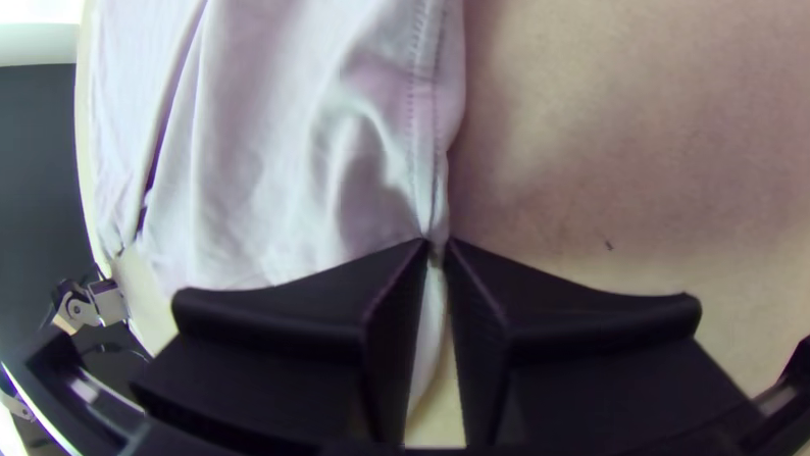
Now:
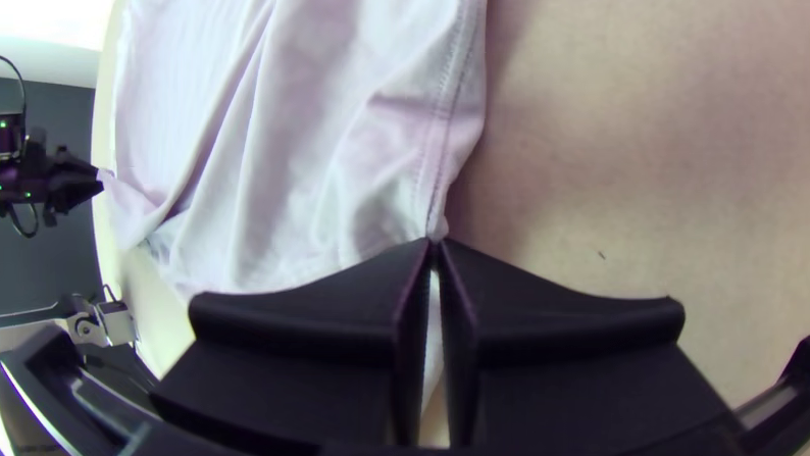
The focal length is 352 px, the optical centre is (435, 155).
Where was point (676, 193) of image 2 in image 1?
[702, 175]
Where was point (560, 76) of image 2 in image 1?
[563, 22]
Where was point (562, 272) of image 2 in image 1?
[561, 264]
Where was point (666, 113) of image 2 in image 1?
[694, 76]
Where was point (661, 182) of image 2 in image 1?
[685, 160]
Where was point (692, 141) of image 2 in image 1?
[723, 112]
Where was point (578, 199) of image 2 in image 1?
[584, 177]
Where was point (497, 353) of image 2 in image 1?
on the gripper
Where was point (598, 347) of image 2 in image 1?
on the gripper
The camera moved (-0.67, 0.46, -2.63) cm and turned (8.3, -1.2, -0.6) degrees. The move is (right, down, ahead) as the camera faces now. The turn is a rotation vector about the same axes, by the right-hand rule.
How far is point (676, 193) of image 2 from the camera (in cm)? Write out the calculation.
Match in image 1: (702, 175)
Lens distortion: too large to triangulate
Depth by eye ≈ 10.5 cm
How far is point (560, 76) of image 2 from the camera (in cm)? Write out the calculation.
Match in image 1: (563, 22)
Lens distortion: too large to triangulate
Depth by eye ≈ 12.4 cm
